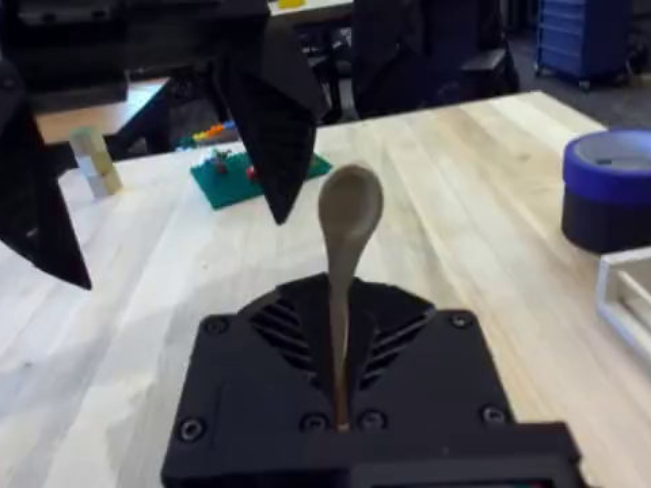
<question>What depth would a depth sensor at the camera report for the point at 391,296? [mm]</question>
<answer>161 millimeters</answer>
<question>What's the distance from my viewpoint to the point at 319,370? [mm]</question>
<answer>135 millimeters</answer>
<question>Range to the spoon near 347,258? [mm]</question>
<answer>194 millimeters</answer>
